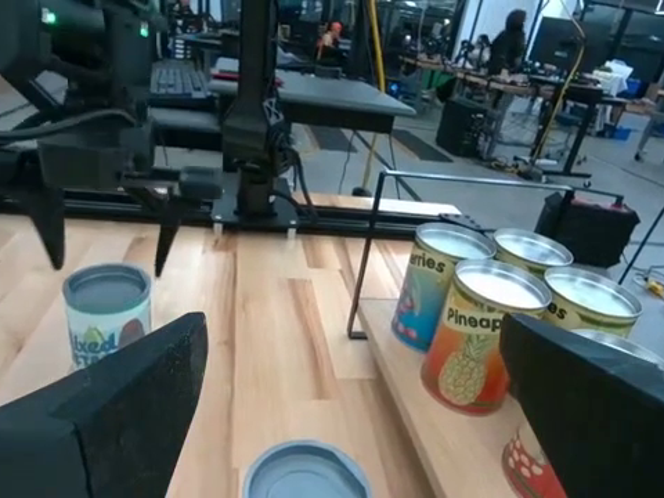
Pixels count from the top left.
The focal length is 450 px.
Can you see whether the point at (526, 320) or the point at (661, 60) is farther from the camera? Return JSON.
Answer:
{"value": "point at (661, 60)"}
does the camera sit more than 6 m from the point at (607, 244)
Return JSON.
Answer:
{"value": false}
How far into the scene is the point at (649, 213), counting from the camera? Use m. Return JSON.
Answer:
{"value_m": 3.72}
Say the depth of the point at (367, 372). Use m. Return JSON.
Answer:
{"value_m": 0.43}
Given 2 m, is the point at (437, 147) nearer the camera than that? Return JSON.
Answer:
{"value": false}
